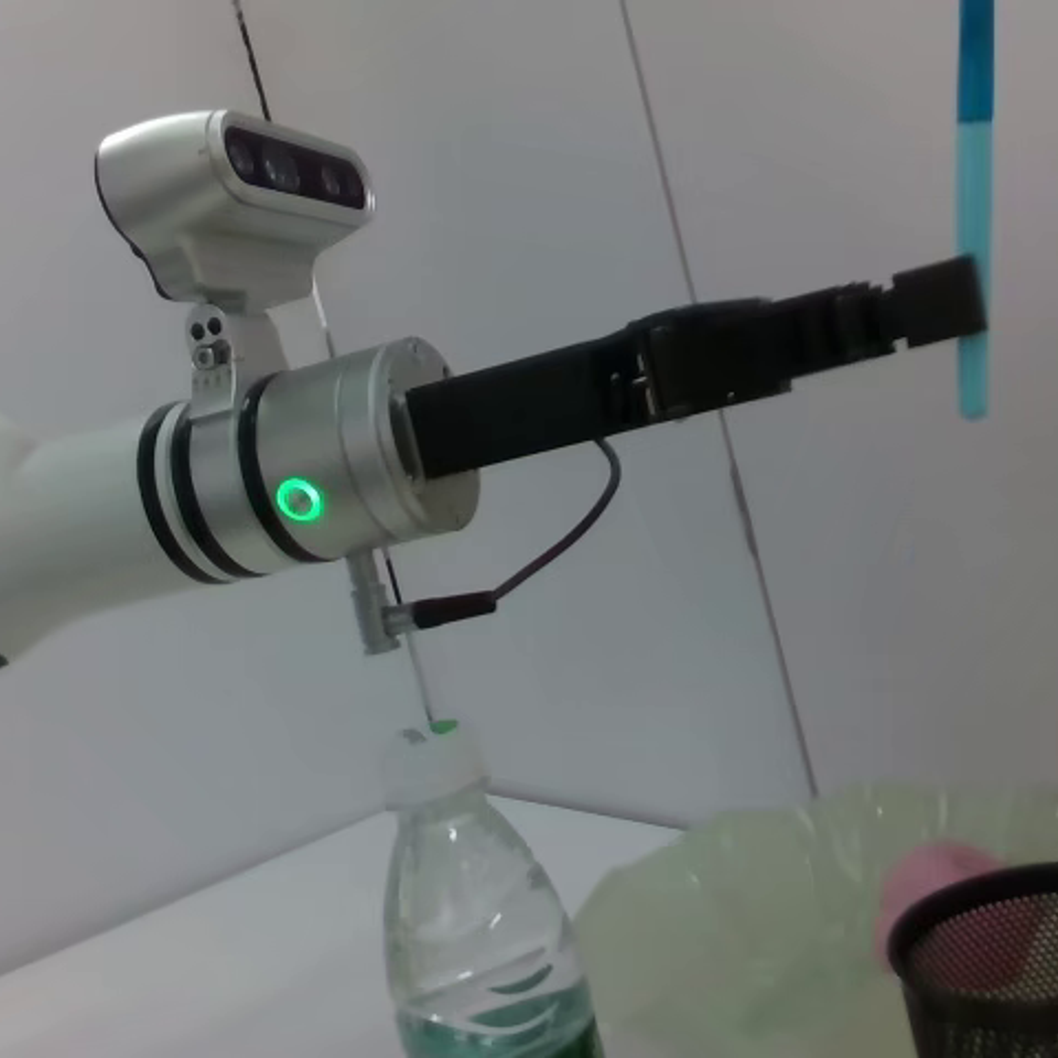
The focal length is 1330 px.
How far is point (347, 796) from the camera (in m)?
1.017
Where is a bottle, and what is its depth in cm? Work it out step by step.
Pixel: (472, 929)
Edge pixels: (383, 914), (547, 877)
Size in pixels = √((547 - 383)² + (914 - 877)²) = 168 px
Real size ≈ 5.2 cm
Distance from the camera = focal length · real size / size in pixels = 1330 · 5.2 / 168 = 41.2 cm
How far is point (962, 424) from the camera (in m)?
0.572
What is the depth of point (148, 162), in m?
0.363
